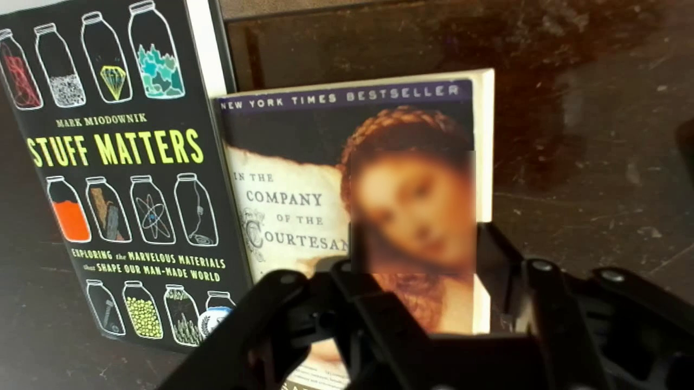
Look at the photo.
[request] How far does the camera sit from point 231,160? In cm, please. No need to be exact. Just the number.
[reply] 21
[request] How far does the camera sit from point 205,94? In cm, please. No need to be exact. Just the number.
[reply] 20
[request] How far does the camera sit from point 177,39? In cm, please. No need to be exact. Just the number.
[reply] 19
